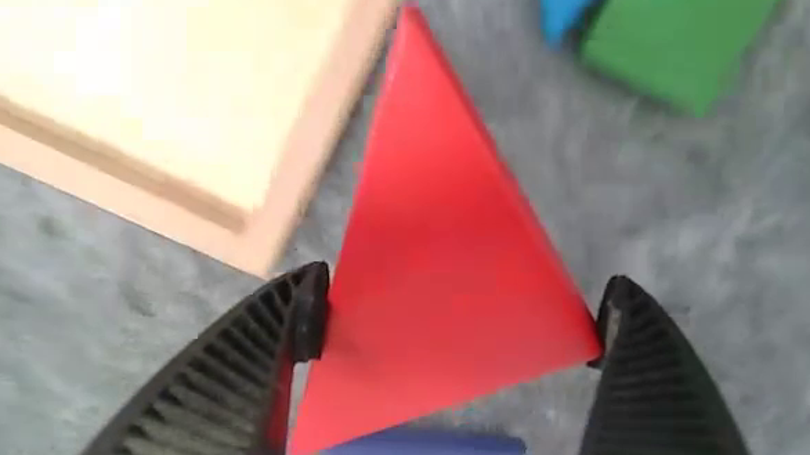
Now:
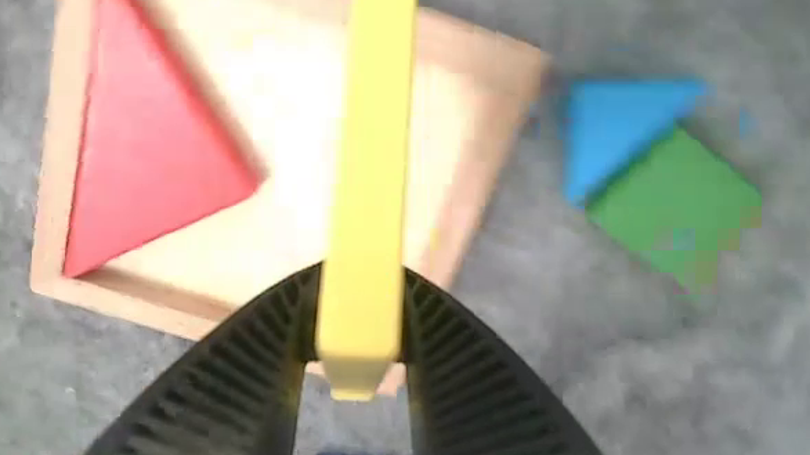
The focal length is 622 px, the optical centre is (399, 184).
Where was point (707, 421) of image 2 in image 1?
[766, 326]
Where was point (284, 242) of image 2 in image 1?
[223, 148]
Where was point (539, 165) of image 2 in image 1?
[509, 11]
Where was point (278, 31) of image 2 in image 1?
out of view
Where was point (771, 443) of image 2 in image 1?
out of view
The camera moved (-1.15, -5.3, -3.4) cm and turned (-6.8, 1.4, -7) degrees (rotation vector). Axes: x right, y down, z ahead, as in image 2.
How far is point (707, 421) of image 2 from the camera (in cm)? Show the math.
In image 1: (766, 326)
Lens distortion: small
With the camera's turn undone = (766, 326) rotated by (6.8, -1.4, 7) degrees = (723, 290)
Disparity in y = 290 - 421 = -131 px
Pixels from centre = 290 - 184 = 106 px
Depth = (focal length * move down - pixels from centre * move ahead) / disparity = (622 * (-5.3) - 106 * (-3.4)) / (-131) = (-3296.6 - (-360.4)) / (-131) = -2936.2 / (-131) = 22.4 cm
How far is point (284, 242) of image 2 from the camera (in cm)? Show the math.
In image 1: (223, 148)
Lens distortion: small
With the camera's turn undone = (223, 148) rotated by (6.8, -1.4, 7) degrees = (214, 50)
Disparity in y = 50 - 242 = -192 px
Pixels from centre = 50 - 184 = -134 px
Depth = (focal length * move down - pixels from centre * move ahead) / disparity = (622 * (-5.3) - (-134) * (-3.4)) / (-192) = (-3296.6 - 455.6) / (-192) = -3752.2 / (-192) = 19.5 cm
